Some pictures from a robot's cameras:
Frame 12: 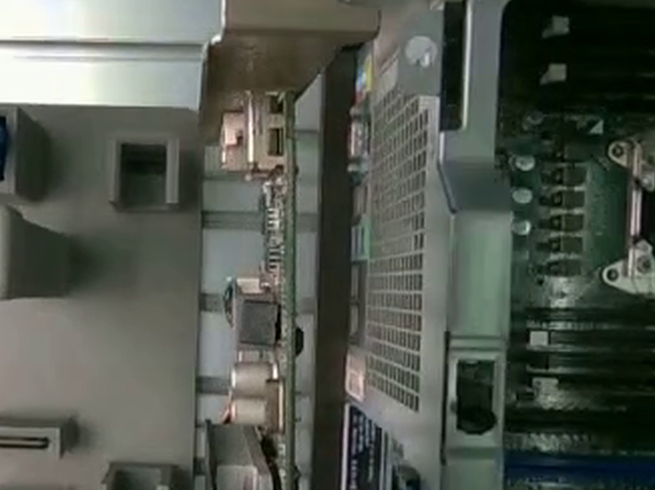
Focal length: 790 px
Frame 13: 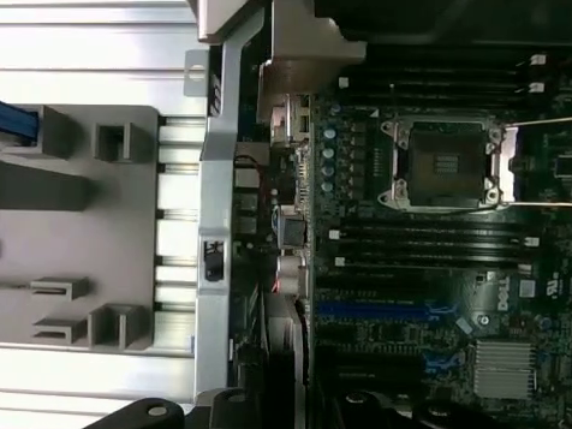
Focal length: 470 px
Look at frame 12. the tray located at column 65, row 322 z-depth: 36 centimetres
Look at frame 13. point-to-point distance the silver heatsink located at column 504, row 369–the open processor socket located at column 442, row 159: 17 centimetres
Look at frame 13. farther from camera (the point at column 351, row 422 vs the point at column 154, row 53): the point at column 154, row 53
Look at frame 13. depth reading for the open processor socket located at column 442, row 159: 37 centimetres
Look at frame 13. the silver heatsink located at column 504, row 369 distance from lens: 37 centimetres
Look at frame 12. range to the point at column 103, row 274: 36 centimetres
